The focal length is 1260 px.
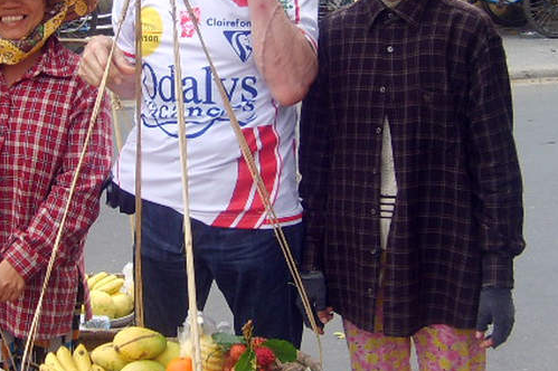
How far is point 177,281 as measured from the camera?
3.14 meters

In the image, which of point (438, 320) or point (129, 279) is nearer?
point (438, 320)

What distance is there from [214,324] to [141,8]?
0.83 metres

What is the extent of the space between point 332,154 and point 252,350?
1.67 feet

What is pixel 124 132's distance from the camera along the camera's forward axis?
26.6ft

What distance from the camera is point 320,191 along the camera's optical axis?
3.06 m

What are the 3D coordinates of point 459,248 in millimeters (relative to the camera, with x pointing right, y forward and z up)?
(410, 2935, -144)

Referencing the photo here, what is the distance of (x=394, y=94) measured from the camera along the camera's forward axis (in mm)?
2922

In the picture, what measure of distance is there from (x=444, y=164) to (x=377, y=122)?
181mm

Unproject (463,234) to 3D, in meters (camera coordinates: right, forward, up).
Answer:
(0.42, 2.93, -0.11)

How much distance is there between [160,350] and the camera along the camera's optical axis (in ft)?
9.77

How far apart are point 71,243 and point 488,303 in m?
1.03

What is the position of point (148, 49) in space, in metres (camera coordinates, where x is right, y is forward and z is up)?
(-0.31, 2.99, 0.32)

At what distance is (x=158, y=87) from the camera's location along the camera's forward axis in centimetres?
299

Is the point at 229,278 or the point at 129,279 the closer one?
the point at 229,278

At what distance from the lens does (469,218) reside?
2935 mm

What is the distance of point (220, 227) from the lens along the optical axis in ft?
9.77

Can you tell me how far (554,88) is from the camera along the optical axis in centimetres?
1058

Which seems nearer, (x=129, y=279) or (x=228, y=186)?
(x=228, y=186)

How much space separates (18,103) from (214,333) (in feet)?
2.49

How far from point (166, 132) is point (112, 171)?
33cm
